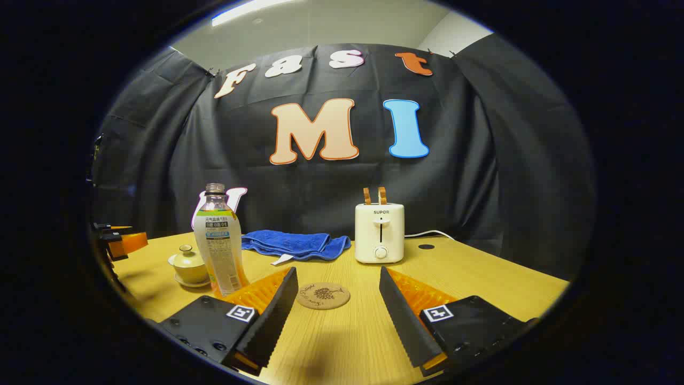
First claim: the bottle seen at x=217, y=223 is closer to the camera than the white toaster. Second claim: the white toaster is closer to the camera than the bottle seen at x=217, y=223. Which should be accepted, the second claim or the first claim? the first claim
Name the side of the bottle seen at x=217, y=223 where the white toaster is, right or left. right
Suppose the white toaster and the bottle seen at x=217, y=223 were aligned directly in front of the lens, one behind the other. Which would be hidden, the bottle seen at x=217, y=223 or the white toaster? the white toaster
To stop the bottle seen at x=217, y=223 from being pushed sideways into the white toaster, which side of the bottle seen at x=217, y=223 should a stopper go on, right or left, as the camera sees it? right
